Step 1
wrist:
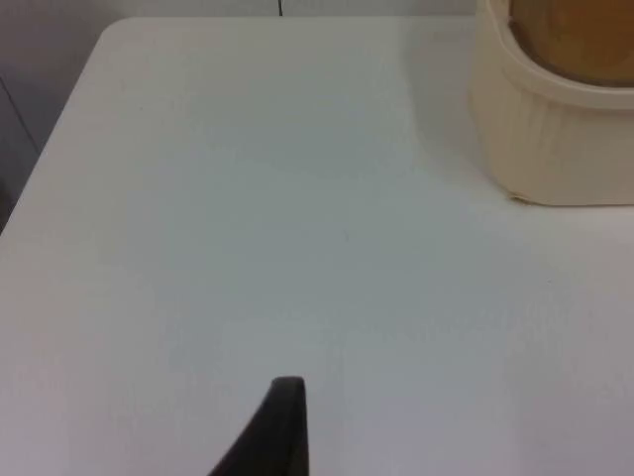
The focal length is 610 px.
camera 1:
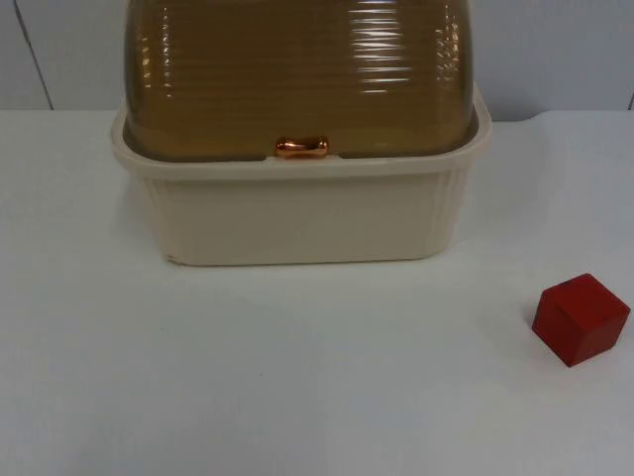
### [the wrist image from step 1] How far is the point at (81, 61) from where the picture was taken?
32.1 in

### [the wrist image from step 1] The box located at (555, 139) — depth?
18.3 in

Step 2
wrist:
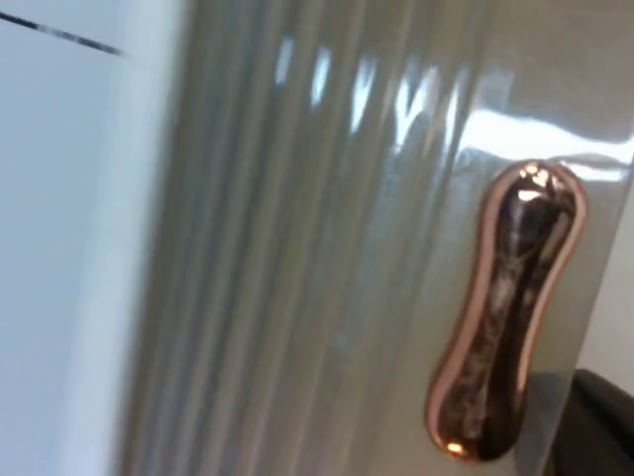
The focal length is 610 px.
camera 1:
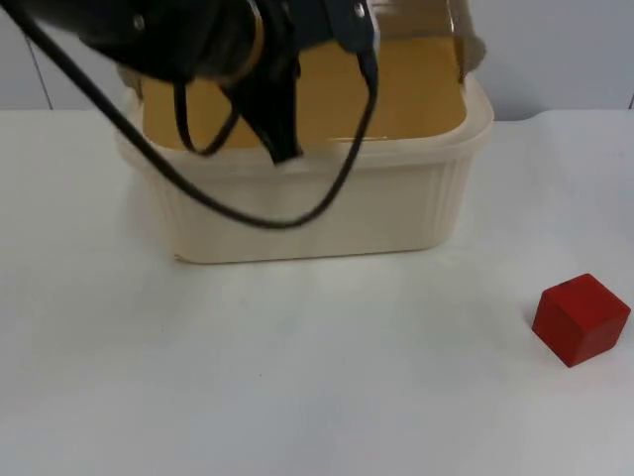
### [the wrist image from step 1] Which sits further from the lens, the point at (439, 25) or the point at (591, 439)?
the point at (439, 25)

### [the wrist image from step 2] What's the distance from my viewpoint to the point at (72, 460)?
14.0 in

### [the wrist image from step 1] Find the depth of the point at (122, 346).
17.0 in

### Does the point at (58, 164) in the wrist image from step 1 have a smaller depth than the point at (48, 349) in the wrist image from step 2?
no

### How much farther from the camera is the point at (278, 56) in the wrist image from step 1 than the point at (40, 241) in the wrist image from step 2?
14.8 in

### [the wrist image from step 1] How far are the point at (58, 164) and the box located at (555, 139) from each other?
17.2 in

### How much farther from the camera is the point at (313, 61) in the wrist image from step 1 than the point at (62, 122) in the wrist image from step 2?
14.8 in

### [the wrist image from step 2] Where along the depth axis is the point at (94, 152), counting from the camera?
12.4 in

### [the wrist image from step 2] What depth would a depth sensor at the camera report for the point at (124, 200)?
13.0 in

